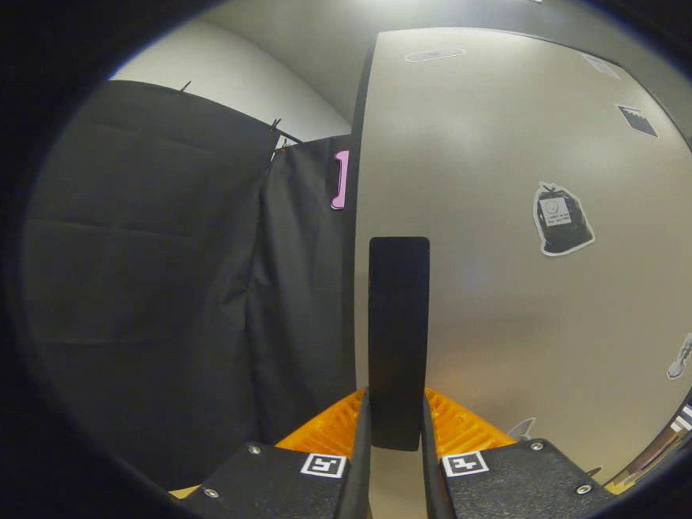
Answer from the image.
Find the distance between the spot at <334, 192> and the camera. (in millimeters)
1134

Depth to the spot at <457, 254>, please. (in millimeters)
139

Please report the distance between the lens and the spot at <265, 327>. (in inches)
37.7

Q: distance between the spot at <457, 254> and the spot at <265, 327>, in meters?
0.955

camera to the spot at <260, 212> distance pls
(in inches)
44.2

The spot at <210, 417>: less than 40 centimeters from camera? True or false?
False

